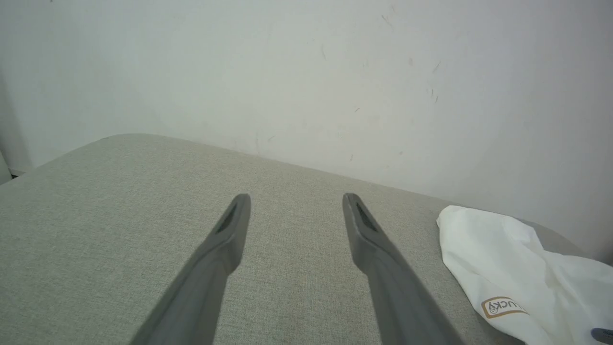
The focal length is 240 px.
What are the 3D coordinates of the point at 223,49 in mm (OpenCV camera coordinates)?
(-188, -274, 545)

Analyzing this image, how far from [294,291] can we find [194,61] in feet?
1.843

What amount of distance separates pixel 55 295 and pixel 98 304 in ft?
0.123

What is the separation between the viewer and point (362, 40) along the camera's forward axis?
521mm

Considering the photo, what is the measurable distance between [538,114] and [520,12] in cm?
25.7

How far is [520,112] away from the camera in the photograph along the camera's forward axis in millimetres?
573

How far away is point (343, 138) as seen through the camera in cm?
63.5

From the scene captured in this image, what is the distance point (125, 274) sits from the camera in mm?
211

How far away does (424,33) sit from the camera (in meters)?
0.507

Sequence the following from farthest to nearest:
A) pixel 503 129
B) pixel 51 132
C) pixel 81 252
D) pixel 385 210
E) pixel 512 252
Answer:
pixel 51 132 → pixel 503 129 → pixel 385 210 → pixel 512 252 → pixel 81 252

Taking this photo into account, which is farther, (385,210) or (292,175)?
(292,175)

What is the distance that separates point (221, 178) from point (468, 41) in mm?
592

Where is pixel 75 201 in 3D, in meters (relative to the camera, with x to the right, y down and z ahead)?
(-0.276, 0.041, 0.276)

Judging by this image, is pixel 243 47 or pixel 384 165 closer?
pixel 243 47

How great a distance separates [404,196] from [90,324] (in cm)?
47.9

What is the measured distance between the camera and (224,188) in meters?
0.355

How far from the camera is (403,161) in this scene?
2.148 feet

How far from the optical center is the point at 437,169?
0.662m

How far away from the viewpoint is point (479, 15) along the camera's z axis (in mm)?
483

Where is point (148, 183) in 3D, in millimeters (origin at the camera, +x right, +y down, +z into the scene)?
(-221, 24, 331)

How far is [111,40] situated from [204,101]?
0.826ft

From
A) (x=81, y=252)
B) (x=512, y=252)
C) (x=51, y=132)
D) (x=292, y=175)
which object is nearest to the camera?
(x=81, y=252)

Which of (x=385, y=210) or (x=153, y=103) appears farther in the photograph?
(x=153, y=103)
